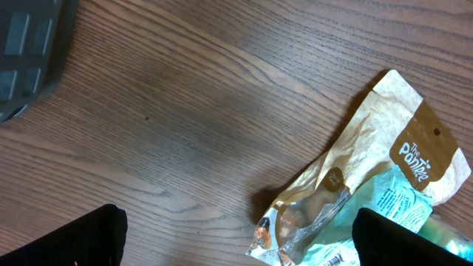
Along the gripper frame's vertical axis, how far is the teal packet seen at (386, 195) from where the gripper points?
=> The up/down move of the end effector in its own frame that lines it up with the teal packet seen at (386, 195) is 2.4 in down.
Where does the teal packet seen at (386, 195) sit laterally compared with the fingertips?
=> The sideways correction needed to align the end effector with the teal packet seen at (386, 195) is 4.9 in right.
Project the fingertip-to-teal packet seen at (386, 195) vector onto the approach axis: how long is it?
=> Along the gripper's pointing direction, the teal packet seen at (386, 195) lies ahead of the fingertips by 3.4 in.
